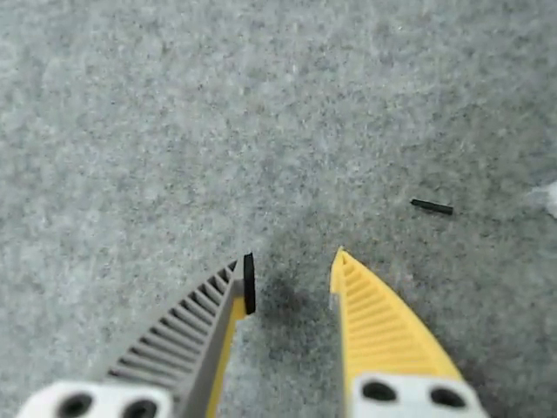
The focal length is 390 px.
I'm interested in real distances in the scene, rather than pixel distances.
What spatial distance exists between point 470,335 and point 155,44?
0.15m

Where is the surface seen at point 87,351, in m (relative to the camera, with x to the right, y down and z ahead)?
(-0.064, 0.052, 0.140)

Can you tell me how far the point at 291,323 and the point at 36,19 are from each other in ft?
0.50

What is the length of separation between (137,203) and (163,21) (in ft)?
0.22

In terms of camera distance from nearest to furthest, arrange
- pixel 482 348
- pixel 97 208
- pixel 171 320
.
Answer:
pixel 171 320 → pixel 482 348 → pixel 97 208

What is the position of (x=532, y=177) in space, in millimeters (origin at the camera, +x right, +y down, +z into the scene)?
(84, -9, 126)

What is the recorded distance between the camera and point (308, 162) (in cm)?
13.6

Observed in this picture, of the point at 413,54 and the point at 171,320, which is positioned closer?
the point at 171,320

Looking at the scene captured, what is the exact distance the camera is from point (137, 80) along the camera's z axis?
14.7 centimetres

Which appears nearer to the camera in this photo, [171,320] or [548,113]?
[171,320]

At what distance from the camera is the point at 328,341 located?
0.425 ft

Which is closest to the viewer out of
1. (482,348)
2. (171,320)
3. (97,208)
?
(171,320)

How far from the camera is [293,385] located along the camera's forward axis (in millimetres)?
130

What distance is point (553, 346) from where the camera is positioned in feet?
0.40

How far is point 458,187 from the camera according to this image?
0.423 feet

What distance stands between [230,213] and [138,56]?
0.225 feet

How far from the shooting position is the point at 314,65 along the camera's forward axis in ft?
0.46

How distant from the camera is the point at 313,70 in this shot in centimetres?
13.9

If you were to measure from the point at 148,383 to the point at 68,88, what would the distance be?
11.9 centimetres

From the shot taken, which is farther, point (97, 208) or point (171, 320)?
point (97, 208)

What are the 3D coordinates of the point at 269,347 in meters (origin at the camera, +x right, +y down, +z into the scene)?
(0.000, 0.048, 0.132)

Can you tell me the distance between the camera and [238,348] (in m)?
0.13

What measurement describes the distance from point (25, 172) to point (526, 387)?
18.6 centimetres
